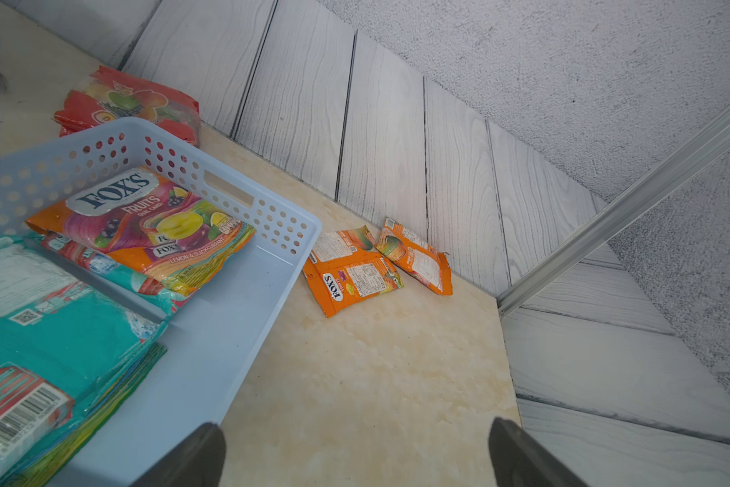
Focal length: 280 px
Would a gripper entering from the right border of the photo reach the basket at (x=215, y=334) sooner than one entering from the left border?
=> no
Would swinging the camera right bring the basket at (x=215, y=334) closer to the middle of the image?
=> no
